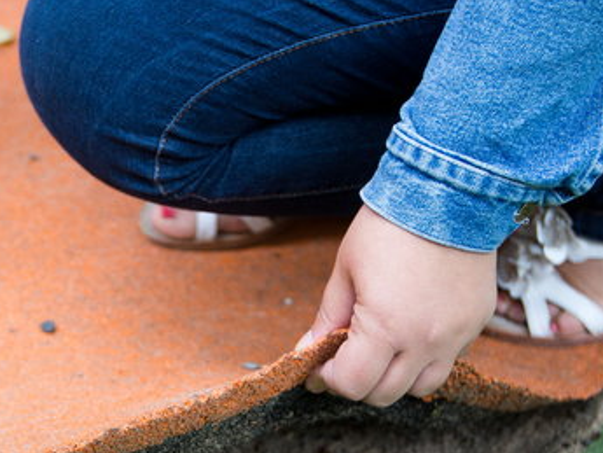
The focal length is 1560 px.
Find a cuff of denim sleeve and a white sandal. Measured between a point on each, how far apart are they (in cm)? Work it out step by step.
Cuff of denim sleeve: pixel (448, 198), depth: about 90.7 cm
White sandal: pixel (565, 247), depth: about 117.0 cm
Offset across the image: about 14.9 cm
Depth offset = 117.0 - 90.7 = 26.3 cm
Straight-line distance = sqrt(offset across the image^2 + depth offset^2) = sqrt(14.9^2 + 26.3^2) = 30.2 cm
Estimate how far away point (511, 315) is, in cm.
117.9
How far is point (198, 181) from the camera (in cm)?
112.7
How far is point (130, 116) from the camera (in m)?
1.11
